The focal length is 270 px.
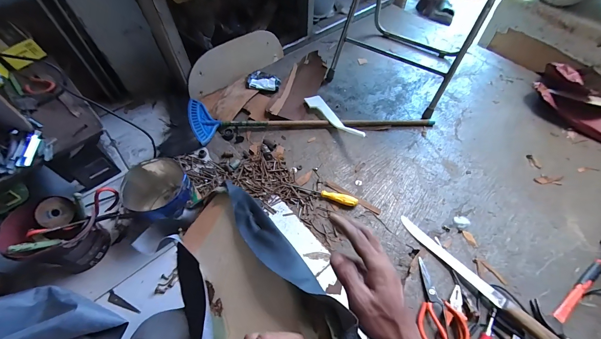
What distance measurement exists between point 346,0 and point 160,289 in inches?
49.31

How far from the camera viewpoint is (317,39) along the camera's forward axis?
47.26 inches

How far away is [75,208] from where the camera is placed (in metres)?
0.611

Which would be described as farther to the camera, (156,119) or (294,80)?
(294,80)

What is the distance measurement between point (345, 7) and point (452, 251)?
1046mm

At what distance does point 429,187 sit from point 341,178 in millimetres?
267

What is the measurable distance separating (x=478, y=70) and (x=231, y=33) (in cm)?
101.7

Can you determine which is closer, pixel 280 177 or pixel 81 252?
pixel 81 252

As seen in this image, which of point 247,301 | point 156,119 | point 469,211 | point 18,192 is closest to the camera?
point 247,301

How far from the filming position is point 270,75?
1.073m

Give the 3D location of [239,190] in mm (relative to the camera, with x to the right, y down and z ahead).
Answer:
(-96, 33, 426)

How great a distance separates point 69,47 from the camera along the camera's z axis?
2.722 feet

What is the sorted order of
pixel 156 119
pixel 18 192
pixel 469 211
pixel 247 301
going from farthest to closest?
pixel 156 119
pixel 469 211
pixel 18 192
pixel 247 301

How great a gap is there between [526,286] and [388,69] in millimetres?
854

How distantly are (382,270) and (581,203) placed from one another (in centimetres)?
84.2

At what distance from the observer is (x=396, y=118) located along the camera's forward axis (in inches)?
38.28

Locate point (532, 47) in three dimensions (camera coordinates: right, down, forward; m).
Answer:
(1.036, -0.545, 1.204)

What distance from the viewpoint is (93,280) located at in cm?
65.0

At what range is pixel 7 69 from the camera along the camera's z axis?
2.274ft

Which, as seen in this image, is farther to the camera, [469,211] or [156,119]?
[156,119]

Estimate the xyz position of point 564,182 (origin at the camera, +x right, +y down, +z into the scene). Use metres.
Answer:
(0.802, 0.040, 0.817)

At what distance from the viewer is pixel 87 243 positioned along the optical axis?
2.065ft

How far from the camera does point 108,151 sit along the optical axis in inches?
33.74
